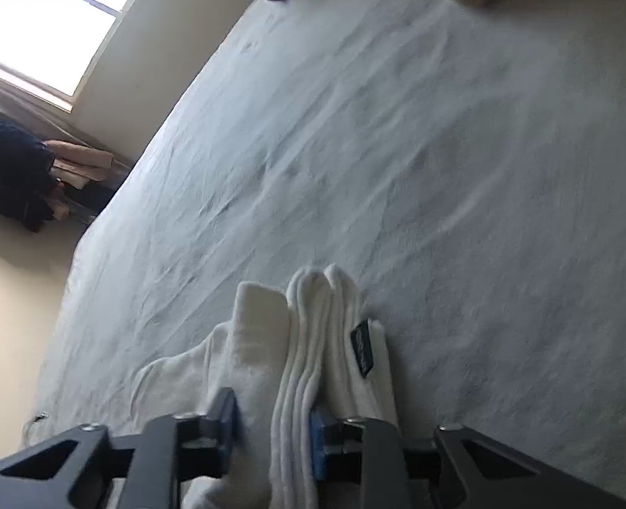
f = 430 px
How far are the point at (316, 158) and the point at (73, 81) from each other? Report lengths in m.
~2.584 m
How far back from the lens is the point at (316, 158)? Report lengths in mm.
~315 mm
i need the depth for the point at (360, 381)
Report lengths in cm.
~13.8 cm
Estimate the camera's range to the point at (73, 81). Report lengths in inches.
~86.1 in
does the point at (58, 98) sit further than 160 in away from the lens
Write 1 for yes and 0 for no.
0
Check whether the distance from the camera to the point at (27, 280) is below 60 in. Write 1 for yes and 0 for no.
0
